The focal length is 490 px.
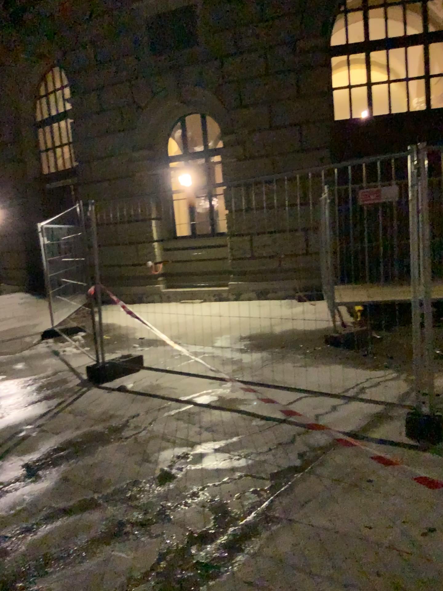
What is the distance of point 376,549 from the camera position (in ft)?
7.31

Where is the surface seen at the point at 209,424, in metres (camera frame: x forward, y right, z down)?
(3.83, -0.08, 1.06)

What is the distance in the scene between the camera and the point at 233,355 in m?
4.42

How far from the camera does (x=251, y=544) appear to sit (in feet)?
7.66

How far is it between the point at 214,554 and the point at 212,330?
7.89 feet

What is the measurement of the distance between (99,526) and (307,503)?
3.62 feet

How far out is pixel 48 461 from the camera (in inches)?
133

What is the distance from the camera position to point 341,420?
362 centimetres

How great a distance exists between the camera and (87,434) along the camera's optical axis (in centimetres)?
383

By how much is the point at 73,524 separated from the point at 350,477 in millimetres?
1557

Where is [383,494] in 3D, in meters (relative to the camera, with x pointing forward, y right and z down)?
(2.64, 0.87, 1.10)

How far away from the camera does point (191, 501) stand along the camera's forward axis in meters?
2.74

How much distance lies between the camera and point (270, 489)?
281 centimetres

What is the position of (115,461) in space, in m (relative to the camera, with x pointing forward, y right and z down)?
(3.31, -0.71, 1.16)

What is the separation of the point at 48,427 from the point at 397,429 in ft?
8.86

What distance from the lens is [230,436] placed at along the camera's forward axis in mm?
3594
